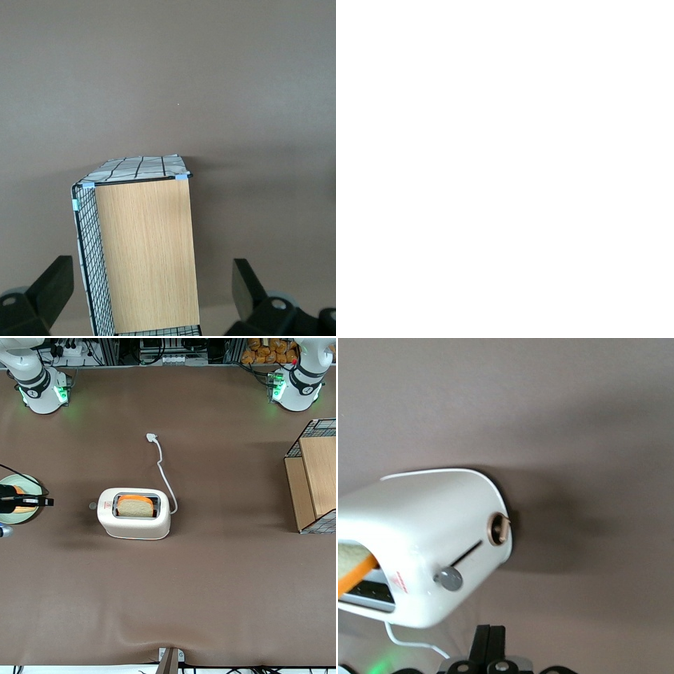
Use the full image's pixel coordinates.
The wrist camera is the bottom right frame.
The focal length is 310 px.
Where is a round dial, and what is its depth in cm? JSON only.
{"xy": [498, 530], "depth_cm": 35.3}
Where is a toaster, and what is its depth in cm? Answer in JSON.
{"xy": [413, 530], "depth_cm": 27.2}
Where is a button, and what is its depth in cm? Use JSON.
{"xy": [448, 578], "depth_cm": 27.1}
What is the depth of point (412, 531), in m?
0.271
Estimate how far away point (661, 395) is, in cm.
26.0
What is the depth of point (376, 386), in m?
0.403
